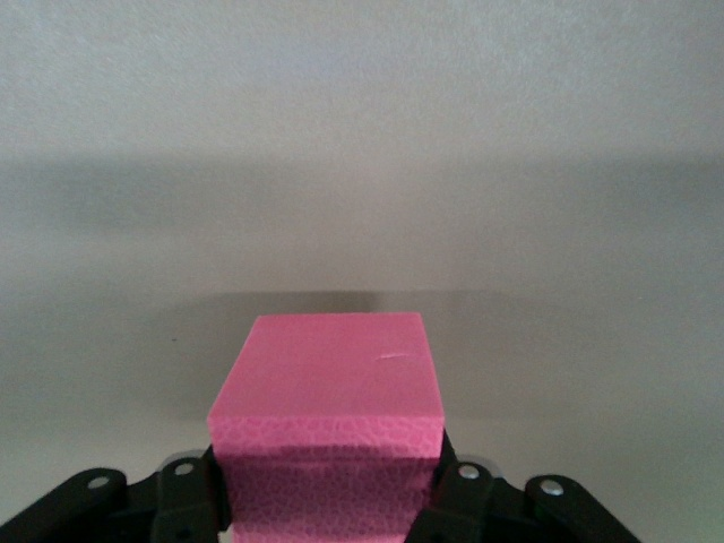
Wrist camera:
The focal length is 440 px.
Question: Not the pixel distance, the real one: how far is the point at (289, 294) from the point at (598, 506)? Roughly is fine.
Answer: About 14 cm.

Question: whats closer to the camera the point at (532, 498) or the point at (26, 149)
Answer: Closer: the point at (532, 498)

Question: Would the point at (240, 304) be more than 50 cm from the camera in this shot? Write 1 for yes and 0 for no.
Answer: 0

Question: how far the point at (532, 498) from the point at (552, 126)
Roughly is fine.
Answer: approx 14 cm

